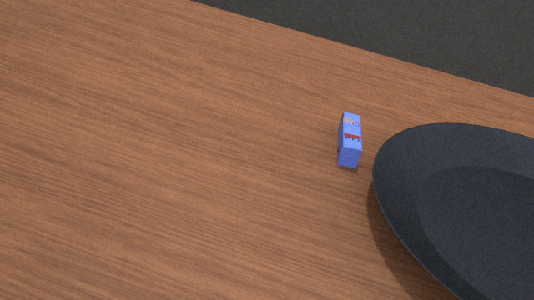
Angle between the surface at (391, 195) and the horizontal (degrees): 27
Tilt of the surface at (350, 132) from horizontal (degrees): 0
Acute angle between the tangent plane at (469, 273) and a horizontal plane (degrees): 0
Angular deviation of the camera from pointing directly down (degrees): 57
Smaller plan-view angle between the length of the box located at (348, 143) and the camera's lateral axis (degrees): 82
